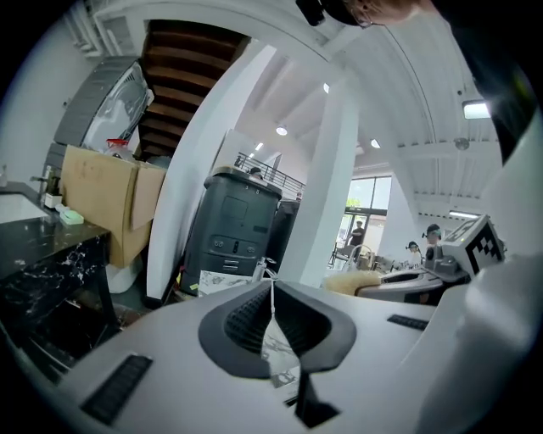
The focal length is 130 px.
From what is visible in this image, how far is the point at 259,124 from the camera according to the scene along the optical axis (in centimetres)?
434.2

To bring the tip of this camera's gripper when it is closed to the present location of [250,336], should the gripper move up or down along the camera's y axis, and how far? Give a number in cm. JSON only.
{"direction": "down", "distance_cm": 3.1}

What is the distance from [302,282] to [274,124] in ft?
18.695

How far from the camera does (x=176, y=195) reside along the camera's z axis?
58.1 cm

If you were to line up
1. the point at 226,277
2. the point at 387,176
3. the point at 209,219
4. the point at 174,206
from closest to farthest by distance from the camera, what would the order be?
1. the point at 226,277
2. the point at 174,206
3. the point at 209,219
4. the point at 387,176

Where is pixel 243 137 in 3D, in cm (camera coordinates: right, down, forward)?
(-43.6, -124.9, 176.8)

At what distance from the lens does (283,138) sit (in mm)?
4800

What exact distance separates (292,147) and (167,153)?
15.219 feet

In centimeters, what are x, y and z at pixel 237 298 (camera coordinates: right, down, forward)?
(-2.2, 5.2, 7.4)

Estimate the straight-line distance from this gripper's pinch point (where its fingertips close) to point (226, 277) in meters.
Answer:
0.469

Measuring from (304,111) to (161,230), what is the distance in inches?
221.83

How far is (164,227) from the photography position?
56.9 cm

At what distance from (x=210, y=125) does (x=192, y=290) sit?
110.9 centimetres

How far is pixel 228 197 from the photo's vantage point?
0.777 metres

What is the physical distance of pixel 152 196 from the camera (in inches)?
18.78

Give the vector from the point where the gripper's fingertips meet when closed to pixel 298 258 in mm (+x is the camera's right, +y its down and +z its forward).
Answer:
(162, 199, 673)

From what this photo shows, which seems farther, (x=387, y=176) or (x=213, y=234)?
(x=387, y=176)

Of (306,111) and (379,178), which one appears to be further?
(379,178)

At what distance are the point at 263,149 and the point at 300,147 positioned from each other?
165.5 cm

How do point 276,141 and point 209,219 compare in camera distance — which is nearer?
point 209,219

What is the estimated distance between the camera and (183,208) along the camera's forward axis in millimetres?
824

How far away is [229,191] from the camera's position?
0.774 m

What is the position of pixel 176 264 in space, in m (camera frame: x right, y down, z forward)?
(-0.836, 0.402, 0.942)

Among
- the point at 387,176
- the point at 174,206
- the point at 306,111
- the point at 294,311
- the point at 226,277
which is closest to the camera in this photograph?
the point at 294,311

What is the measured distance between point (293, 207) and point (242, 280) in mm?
847

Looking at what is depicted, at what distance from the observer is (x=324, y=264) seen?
2.516 feet

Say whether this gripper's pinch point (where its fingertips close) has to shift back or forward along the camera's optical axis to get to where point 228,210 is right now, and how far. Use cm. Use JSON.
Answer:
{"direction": "forward", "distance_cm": 67.4}
